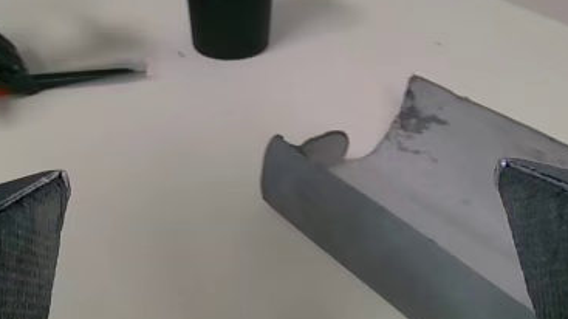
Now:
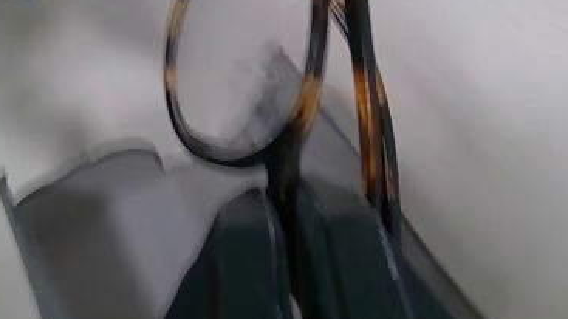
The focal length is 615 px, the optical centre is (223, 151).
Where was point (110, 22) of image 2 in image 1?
hidden
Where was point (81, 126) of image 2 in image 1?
hidden
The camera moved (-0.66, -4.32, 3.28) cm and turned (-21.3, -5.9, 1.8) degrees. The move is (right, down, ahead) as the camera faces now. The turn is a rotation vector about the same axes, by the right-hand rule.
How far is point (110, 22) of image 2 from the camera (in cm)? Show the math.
Same point in image 1: hidden, so can't triangulate
Depth ≈ 28.8 cm
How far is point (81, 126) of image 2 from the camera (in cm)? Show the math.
Same point in image 1: hidden, so can't triangulate
Depth ≈ 25.3 cm
